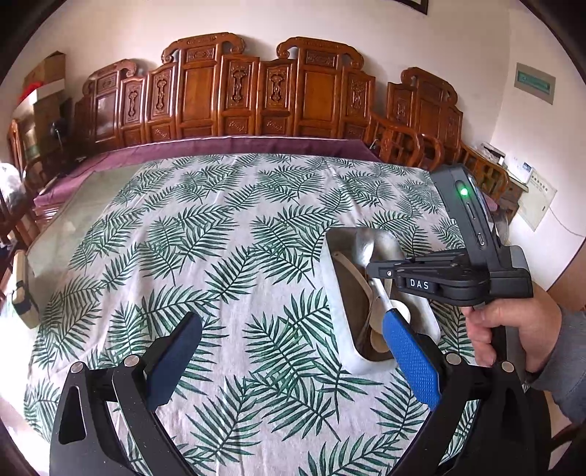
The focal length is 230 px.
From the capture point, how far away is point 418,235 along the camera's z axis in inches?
17.40

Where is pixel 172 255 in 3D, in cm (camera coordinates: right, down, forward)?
(-19.9, 1.1, 33.5)

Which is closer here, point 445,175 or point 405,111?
point 445,175

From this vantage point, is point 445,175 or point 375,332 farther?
point 375,332

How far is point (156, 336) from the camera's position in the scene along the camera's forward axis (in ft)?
0.774

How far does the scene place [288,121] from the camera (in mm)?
1152

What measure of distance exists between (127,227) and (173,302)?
0.224 metres

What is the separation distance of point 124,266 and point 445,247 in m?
0.642

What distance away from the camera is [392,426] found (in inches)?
7.15

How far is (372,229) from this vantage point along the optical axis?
1.138 ft

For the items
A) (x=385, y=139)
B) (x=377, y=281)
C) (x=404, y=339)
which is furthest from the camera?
(x=385, y=139)

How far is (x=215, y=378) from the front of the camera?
0.213 meters

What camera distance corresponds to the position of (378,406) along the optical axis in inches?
7.91

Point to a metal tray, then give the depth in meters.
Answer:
(337, 315), 0.257 meters

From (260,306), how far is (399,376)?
0.205 metres

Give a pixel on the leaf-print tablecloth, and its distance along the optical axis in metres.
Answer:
[219,238], 0.375 metres

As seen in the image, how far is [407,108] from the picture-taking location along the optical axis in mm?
1134

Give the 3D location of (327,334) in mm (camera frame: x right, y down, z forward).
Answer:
(44, 108, 269)

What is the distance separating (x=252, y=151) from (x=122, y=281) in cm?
83.7
